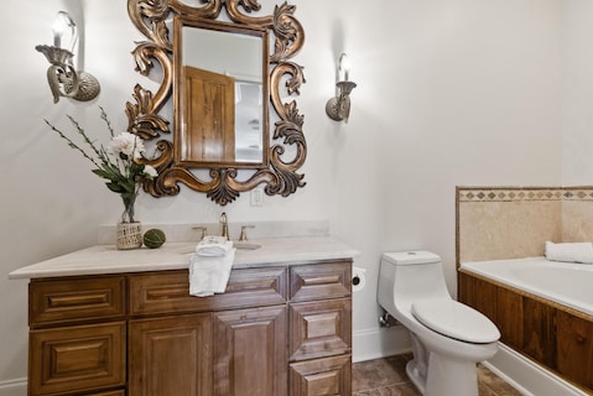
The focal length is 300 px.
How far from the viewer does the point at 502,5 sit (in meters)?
2.13

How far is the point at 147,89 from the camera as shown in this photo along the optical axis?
180 centimetres

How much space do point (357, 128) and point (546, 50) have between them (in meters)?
1.81

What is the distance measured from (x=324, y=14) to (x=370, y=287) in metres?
1.84

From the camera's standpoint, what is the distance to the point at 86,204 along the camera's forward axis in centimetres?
178

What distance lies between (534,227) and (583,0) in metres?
1.81

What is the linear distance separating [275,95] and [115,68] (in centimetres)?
85

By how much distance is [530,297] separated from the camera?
1.60 m

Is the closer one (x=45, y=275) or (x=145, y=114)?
(x=45, y=275)

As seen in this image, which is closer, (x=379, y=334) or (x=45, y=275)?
(x=45, y=275)

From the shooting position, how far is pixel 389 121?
2.01m

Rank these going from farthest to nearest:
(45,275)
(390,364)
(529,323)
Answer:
(390,364) → (529,323) → (45,275)

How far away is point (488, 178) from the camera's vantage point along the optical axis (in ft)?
7.03

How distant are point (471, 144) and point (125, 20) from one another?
2.32 metres

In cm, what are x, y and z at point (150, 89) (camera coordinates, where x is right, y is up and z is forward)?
(-79, 60, 181)

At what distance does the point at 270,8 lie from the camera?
189 centimetres

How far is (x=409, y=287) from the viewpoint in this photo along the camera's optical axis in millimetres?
1868

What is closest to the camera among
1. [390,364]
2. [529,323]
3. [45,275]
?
[45,275]

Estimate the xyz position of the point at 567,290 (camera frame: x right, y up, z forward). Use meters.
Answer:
(1.98, -0.67, 1.93)

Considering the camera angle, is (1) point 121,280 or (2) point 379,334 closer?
(1) point 121,280

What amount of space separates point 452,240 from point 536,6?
2.01 meters

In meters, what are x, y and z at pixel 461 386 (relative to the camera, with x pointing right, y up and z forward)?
(0.84, -0.96, 1.42)

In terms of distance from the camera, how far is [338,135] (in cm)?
197
